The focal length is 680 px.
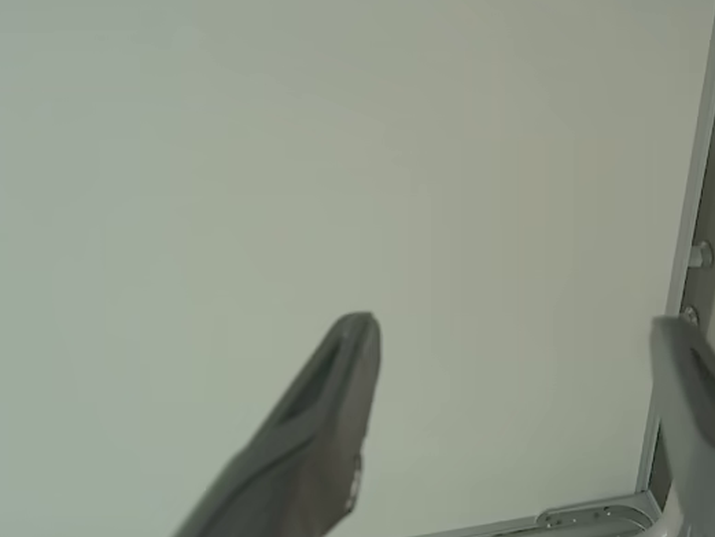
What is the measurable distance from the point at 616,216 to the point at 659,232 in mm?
61

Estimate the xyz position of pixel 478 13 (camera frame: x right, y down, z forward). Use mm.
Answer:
(112, -237, 613)

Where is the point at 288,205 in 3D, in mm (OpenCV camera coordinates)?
(-64, -61, 681)

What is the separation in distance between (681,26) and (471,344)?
410 millimetres

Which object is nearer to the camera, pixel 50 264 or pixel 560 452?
pixel 50 264

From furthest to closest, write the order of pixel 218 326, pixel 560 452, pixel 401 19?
1. pixel 560 452
2. pixel 218 326
3. pixel 401 19

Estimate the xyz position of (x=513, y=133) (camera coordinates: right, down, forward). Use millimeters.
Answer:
(159, -137, 667)

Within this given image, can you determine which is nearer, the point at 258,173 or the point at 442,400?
the point at 258,173

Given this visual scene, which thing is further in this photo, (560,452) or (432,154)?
(560,452)

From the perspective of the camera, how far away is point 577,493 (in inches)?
35.72

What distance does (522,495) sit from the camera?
89.9 cm

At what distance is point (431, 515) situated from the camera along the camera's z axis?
899mm

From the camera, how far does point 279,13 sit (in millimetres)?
601

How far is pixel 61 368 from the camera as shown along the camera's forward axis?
732mm

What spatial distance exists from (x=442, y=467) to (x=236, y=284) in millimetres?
366

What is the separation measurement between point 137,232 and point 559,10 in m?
0.446

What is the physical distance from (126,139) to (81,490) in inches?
15.72

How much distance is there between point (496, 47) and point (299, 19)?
0.181 meters

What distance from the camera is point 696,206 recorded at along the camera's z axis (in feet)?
2.307

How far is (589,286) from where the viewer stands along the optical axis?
0.750 meters

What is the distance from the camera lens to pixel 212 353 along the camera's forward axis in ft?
2.406

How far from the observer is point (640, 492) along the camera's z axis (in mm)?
917

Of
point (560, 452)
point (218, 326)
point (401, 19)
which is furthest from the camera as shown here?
point (560, 452)
